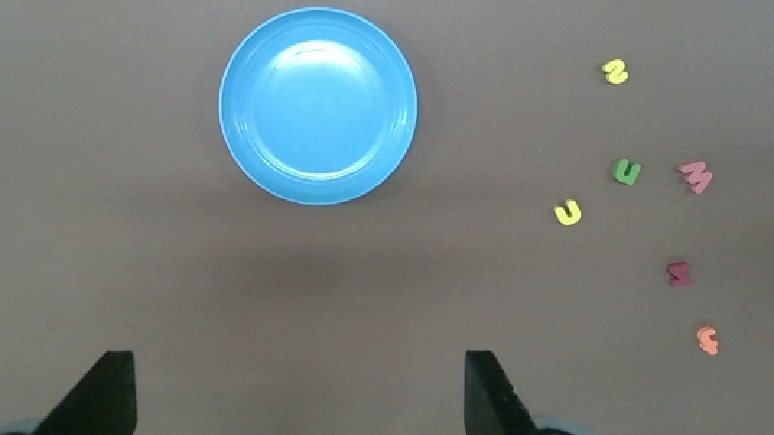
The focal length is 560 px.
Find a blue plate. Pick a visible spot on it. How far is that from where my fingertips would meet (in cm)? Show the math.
Where the fingertips would meet: pixel (301, 362), depth: about 16.4 cm
Blue plate: pixel (318, 90), depth: about 57.4 cm
Ahead = object depth - fingertip depth = 57.4 - 16.4 = 41.0 cm
Right of the fingertips: about -0.8 cm
Down from the fingertips: about -12.4 cm
Straight-line distance = sqrt(ahead^2 + right^2 + down^2) = sqrt(41.0^2 + (-0.8)^2 + (-12.4)^2) = 42.8 cm
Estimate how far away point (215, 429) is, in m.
0.634
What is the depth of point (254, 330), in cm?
61.7
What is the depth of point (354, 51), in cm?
56.7
